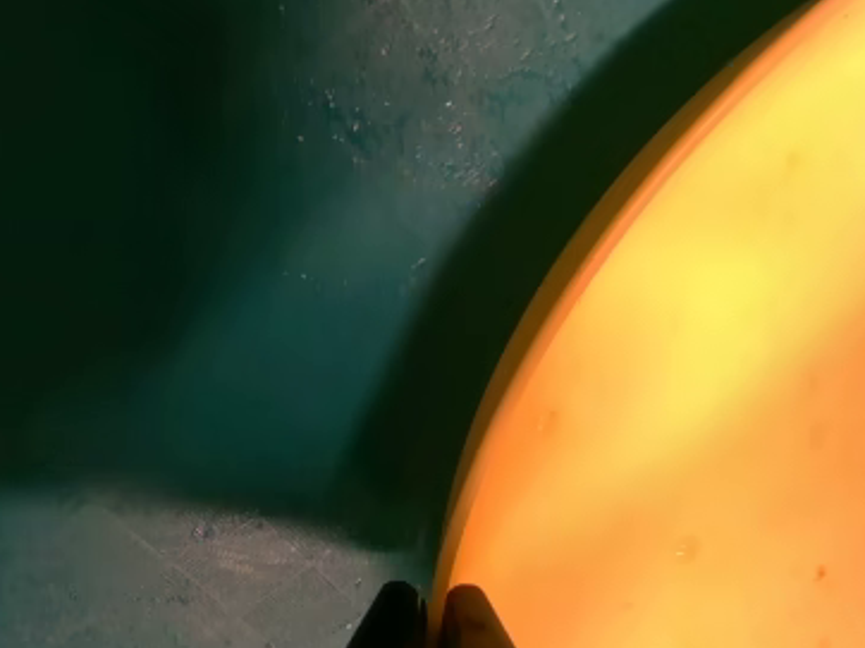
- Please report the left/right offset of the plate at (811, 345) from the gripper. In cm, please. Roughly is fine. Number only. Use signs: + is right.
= 5
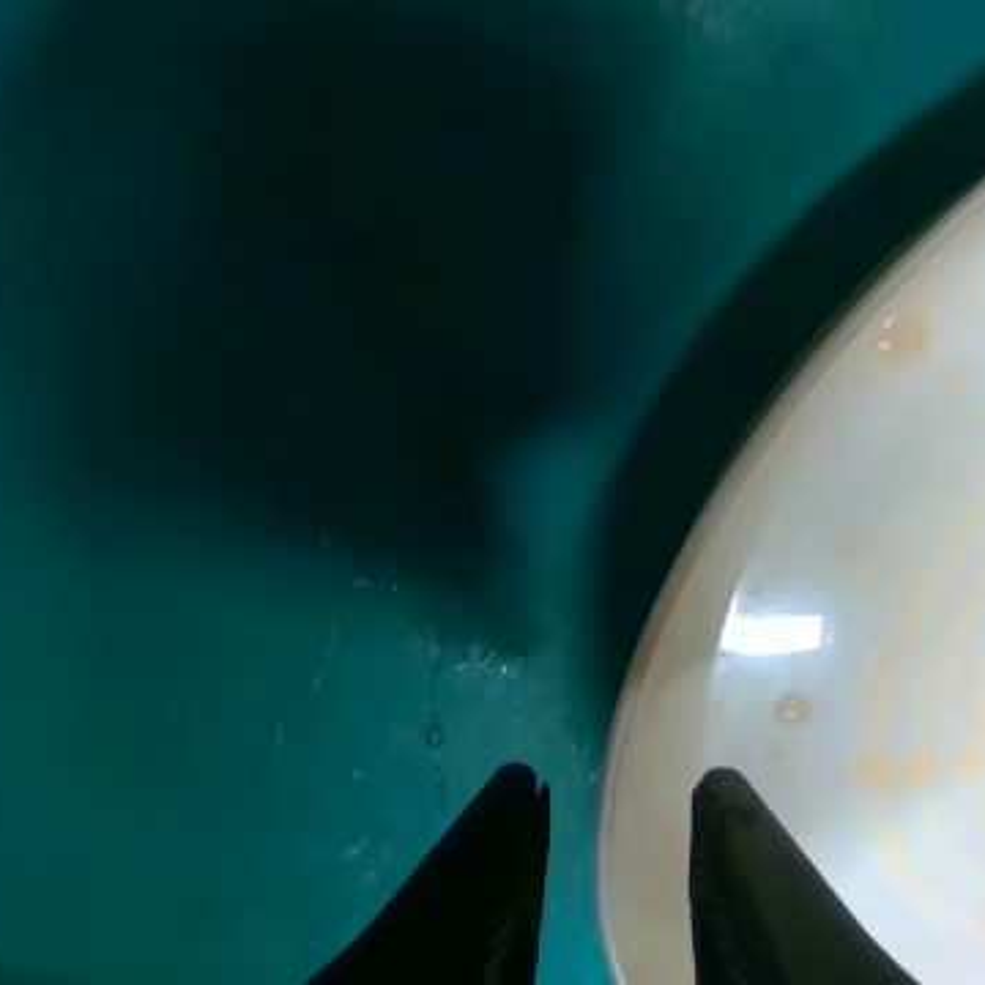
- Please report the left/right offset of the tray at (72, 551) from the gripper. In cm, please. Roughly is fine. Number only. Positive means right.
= -6
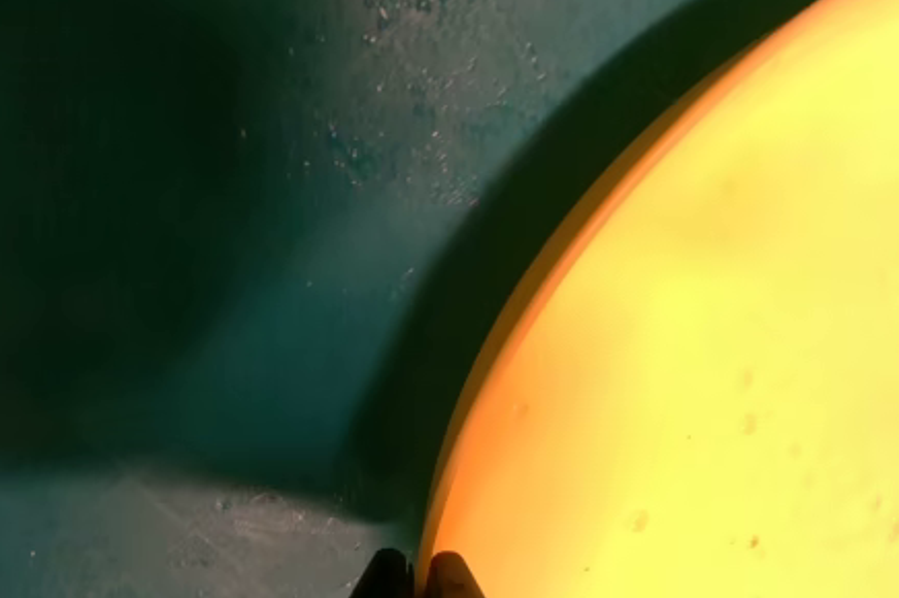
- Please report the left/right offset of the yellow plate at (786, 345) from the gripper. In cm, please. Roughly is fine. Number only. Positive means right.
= 6
